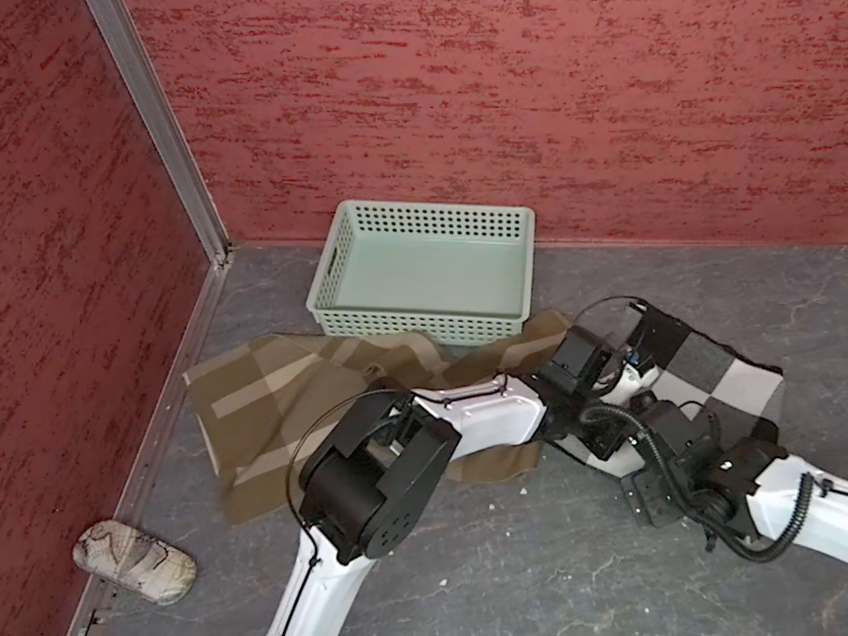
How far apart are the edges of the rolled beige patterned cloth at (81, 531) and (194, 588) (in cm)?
16.9
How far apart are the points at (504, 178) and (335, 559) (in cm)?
73.1
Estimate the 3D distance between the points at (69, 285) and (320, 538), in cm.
53.2
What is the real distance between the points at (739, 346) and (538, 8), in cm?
59.0
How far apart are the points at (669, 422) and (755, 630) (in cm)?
33.3
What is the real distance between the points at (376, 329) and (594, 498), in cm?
41.9
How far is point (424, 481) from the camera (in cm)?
55.5
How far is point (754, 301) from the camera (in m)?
1.160
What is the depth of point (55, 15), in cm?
83.4
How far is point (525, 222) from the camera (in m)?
1.180
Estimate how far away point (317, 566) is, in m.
0.585
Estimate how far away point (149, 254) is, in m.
1.052
